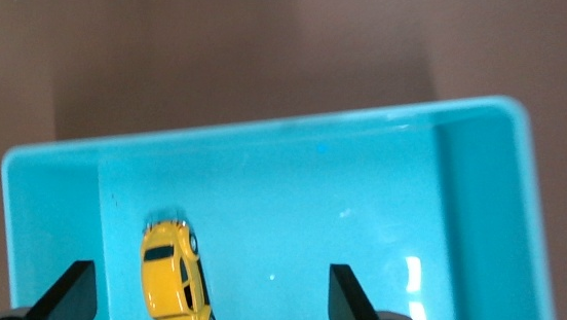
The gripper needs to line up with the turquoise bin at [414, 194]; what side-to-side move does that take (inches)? 5.8 in right to line up with the turquoise bin at [414, 194].
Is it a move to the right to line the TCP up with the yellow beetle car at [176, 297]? Nope
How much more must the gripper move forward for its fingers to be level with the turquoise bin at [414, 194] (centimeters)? I'd say 14.4 cm.
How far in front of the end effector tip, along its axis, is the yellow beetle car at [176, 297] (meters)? Looks like 0.139 m.
